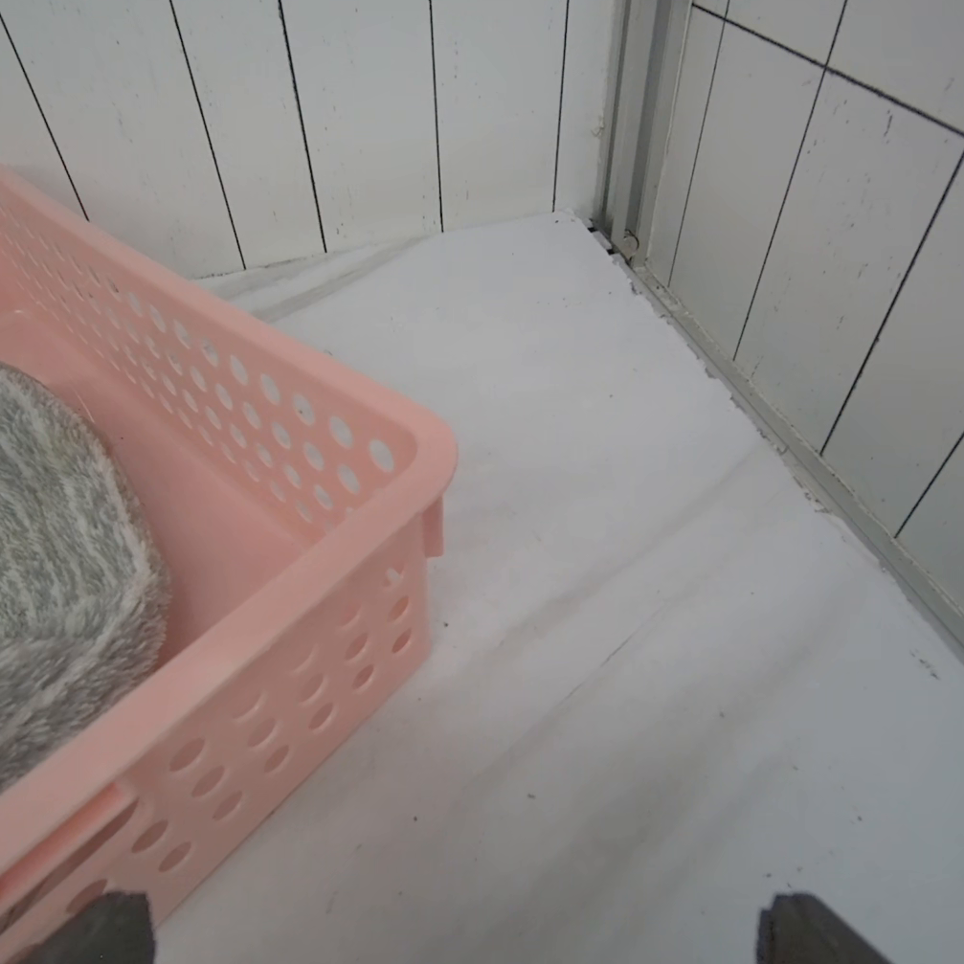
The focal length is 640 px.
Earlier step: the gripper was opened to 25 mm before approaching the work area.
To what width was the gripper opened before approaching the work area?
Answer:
25 mm
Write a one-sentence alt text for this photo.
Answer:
A pink plastic basket holding a fuzzy grey item sits on a white marble-patterned surface near a corner of white panelled walls.
Is the gripper lined up with the basket at (280, 702) to within 2 cm?
Answer:
No.
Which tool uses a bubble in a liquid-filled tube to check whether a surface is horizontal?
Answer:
A spirit level
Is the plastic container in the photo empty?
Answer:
No, something fuzzy is inside.
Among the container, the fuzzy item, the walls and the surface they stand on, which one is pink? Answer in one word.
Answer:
Container
what depth is the basket at (280, 702) at
Reply in plain English.
Answer:
The camera is separated from the basket at (280, 702) by 14.9 cm.
